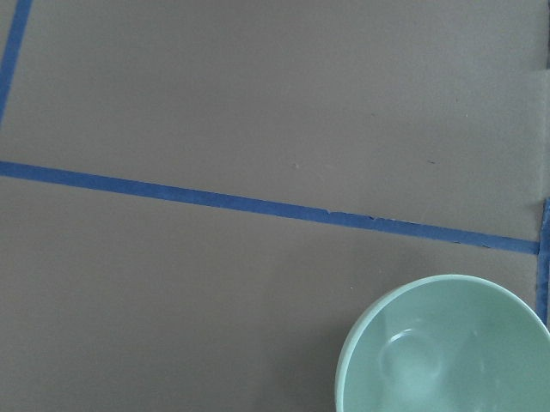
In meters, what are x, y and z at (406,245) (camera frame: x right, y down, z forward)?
(0.094, 0.026, 0.287)

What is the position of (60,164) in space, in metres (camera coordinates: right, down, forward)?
(-0.144, -0.030, 0.268)

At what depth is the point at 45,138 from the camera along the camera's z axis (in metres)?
0.269

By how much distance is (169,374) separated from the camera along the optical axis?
0.846ft

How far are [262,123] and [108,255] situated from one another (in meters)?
0.139

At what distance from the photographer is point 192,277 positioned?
26.7 centimetres

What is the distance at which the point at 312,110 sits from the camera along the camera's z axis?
293 mm

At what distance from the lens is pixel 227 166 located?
0.919 feet

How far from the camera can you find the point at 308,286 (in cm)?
27.5

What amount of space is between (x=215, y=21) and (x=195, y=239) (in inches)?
6.32

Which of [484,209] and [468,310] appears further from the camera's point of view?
[484,209]

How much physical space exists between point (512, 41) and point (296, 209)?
0.225 metres

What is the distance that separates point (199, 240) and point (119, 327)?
0.247 feet

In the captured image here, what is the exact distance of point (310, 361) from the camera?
10.58 inches

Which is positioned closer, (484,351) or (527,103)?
(484,351)

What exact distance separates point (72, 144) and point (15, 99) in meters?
0.050

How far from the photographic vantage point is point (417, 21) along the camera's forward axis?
1.023 feet

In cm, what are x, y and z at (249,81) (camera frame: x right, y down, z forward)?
(-1.9, -9.3, 29.0)

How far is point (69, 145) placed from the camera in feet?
0.886

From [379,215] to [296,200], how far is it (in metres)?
0.061
